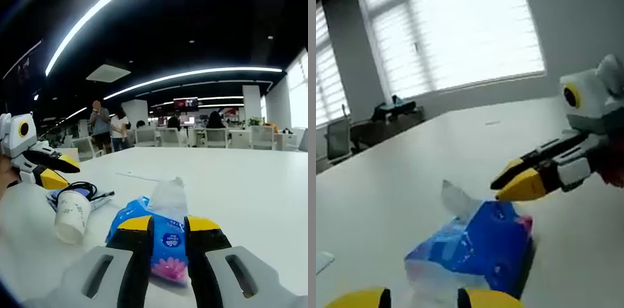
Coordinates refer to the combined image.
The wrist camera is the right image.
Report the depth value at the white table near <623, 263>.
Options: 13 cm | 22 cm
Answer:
22 cm
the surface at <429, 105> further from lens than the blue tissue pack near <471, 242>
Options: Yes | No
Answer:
Yes
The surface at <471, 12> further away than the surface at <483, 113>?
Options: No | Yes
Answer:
Yes
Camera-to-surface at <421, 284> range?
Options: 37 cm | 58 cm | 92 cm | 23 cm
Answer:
23 cm
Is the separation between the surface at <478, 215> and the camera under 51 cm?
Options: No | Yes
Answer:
Yes
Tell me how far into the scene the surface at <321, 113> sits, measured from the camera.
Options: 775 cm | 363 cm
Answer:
363 cm
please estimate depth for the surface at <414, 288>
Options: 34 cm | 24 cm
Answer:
24 cm
